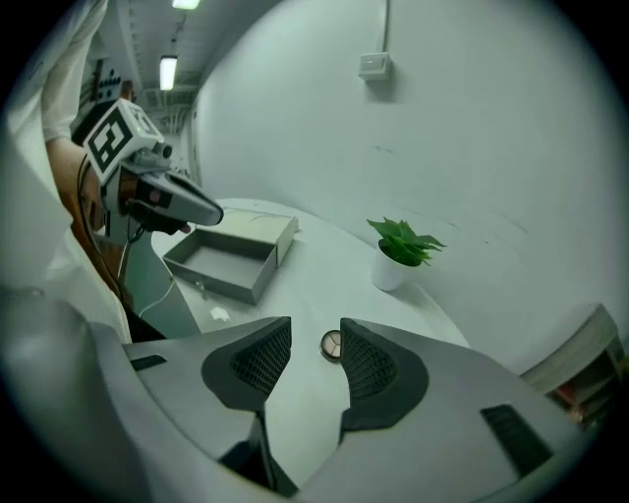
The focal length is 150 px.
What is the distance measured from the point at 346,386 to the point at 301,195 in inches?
27.07

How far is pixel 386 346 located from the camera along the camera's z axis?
6.6 centimetres

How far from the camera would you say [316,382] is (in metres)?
0.176

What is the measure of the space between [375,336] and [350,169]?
0.522 meters

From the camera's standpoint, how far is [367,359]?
76 millimetres

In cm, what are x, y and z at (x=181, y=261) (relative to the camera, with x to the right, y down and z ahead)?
(-33.3, 3.1, 29.8)

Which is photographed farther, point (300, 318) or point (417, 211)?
point (417, 211)

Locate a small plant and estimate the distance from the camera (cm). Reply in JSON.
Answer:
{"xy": [401, 250], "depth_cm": 27.4}

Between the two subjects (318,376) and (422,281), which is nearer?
(318,376)

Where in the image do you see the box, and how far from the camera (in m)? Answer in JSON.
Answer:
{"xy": [222, 259], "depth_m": 0.341}

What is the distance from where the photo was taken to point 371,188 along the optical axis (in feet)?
1.472

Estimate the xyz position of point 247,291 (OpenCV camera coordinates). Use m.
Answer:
(-0.116, 0.072, 0.238)

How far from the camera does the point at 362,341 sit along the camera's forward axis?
0.082 m

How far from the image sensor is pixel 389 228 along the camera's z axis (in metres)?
0.330

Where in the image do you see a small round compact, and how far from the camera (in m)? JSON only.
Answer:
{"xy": [331, 344], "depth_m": 0.210}

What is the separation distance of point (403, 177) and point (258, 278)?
45.8 cm

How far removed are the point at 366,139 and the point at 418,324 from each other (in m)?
0.537

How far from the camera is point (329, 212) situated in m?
0.599

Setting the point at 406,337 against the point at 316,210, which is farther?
the point at 316,210

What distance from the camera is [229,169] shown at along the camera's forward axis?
3.855 ft

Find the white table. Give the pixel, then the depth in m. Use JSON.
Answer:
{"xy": [323, 285], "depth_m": 0.334}
